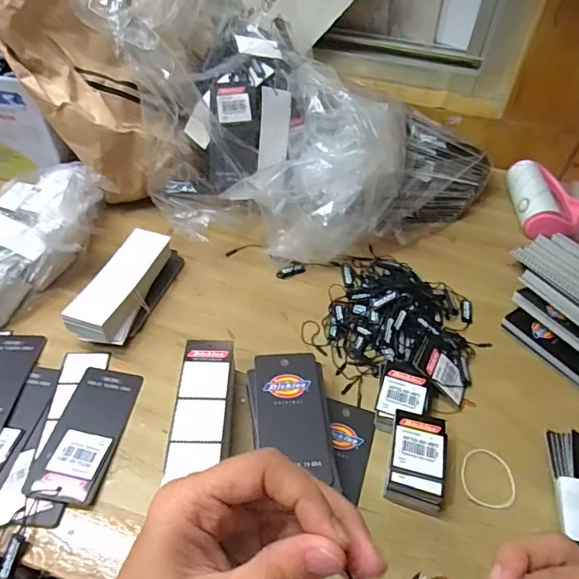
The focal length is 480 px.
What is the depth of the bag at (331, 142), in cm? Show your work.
Opposite edges: (154, 103), (484, 187)
True span ≈ 37.1 cm
Span in pixels = √((484 − 154)² + (187 − 103)²) = 341 px
Distance = focal length × true span ÷ span in pixels = 480 × 37.1 ÷ 341 = 52.2 cm
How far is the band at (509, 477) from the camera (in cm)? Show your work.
Opposite edges: (487, 449), (487, 508)
True span ≈ 4.5 cm
Span in pixels = 508 − 449 = 59 px
Distance = focal length × true span ÷ span in pixels = 480 × 4.5 ÷ 59 = 36.6 cm
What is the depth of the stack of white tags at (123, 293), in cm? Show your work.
Opposite edges: (171, 238), (81, 341)
True span ≈ 12.8 cm
Span in pixels = √((171 − 81)² + (341 − 238)²) = 137 px
Distance = focal length × true span ÷ span in pixels = 480 × 12.8 ÷ 137 = 44.8 cm
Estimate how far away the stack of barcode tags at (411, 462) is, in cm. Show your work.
Opposite edges: (426, 416), (411, 509)
True span ≈ 7.0 cm
Span in pixels = √((426 − 411)² + (509 − 416)²) = 94 px
Distance = focal length × true span ÷ span in pixels = 480 × 7.0 ÷ 94 = 35.7 cm
